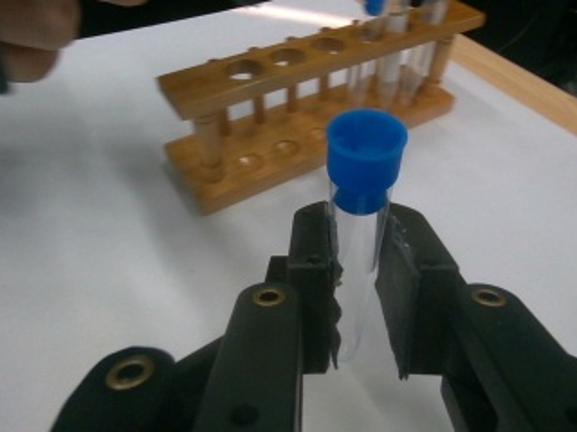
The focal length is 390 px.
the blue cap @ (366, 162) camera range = 2.6 inches
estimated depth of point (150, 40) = 16.7 inches
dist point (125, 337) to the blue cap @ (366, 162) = 7.6 inches
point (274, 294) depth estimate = 2.9 inches
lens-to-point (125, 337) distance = 8.4 inches
